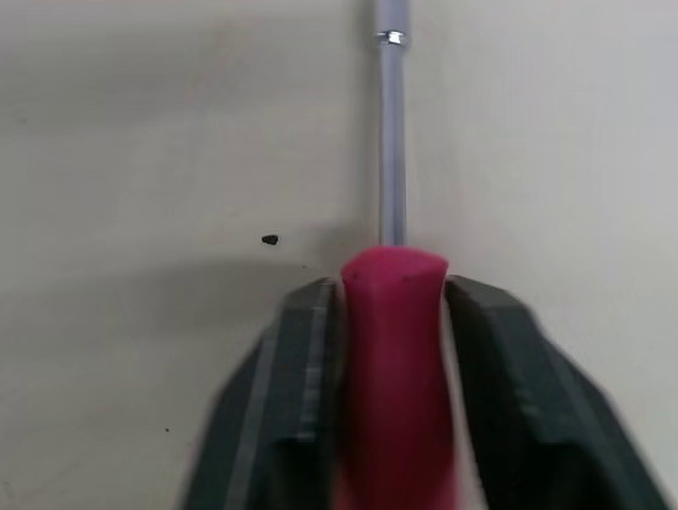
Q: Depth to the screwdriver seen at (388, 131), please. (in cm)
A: I'd estimate 11.8 cm.
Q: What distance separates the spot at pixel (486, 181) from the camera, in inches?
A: About 4.6 in from the camera.
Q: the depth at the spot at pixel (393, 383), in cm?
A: Somewhere near 8.5 cm.
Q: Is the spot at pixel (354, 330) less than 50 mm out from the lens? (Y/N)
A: N
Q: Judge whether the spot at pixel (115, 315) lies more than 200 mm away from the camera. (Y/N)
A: N
